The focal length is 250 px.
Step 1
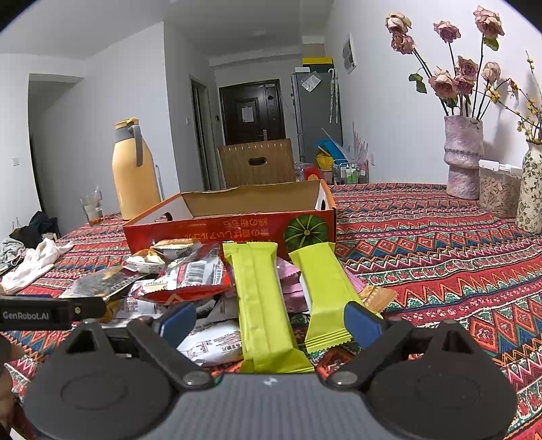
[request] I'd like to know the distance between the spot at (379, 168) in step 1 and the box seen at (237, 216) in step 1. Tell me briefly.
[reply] ~1.679 m
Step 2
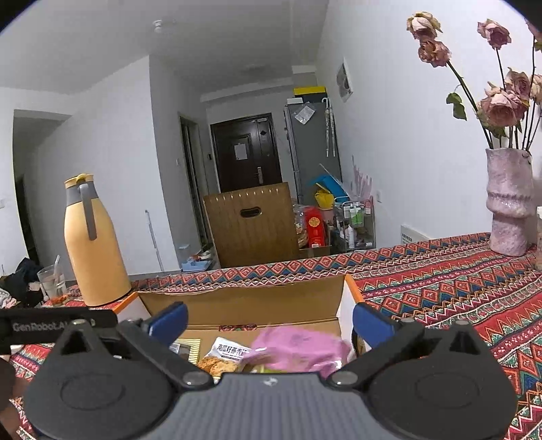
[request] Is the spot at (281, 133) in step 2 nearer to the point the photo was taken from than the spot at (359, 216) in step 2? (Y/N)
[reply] N
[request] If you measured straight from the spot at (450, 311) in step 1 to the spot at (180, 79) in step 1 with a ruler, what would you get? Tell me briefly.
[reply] Around 3.634 m.
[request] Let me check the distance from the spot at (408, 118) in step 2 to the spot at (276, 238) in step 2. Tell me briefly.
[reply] Close to 0.897 m.
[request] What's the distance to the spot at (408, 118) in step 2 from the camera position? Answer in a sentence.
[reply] The camera is 1.053 m from the spot at (408, 118) in step 2.
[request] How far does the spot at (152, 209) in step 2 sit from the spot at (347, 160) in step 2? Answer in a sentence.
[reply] My estimate is 2.182 m.
